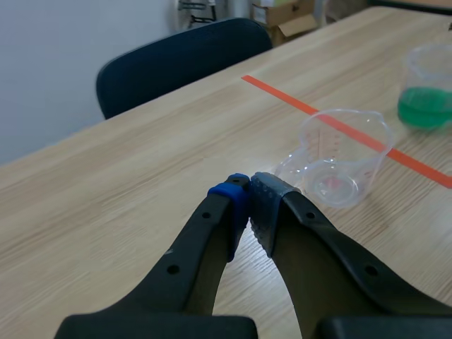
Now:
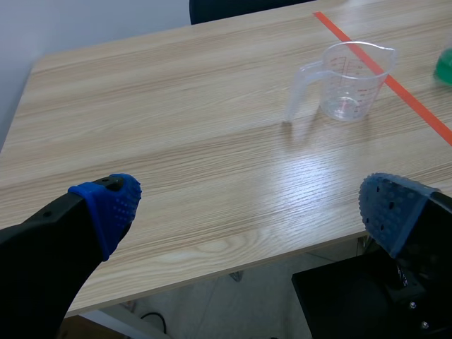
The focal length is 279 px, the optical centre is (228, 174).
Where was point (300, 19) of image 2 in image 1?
[231, 87]
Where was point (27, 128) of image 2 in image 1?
out of view
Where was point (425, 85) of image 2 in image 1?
[401, 134]
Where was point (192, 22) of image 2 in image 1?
[106, 117]
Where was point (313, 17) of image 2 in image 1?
[243, 82]
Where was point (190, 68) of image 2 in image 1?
[120, 182]
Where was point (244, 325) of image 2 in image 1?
out of view
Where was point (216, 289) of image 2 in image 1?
out of view
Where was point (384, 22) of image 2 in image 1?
[317, 73]
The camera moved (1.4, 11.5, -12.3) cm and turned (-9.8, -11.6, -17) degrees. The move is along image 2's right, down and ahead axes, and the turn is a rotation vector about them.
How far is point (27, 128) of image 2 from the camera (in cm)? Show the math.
Match in image 1: out of view, so can't triangulate
Estimated depth ≈ 47.3 cm
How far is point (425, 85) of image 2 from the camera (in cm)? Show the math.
Match in image 1: (401, 134)
Lens distortion: small
Corrected for the turn = (401, 134) rotated by (9.8, 11.6, 17) degrees = (511, 146)
Parallax in x = 511 - 425 = 86 px
Pixels from centre = 511 - 228 = 283 px
Depth = (focal length * move right - pixels from centre * move ahead) / parallax = (279 * 1.4 - 283 * (-12.3)) / 86 = (390.6 - (-3480.9)) / 86 = 3871.5 / 86 = 45.0 cm
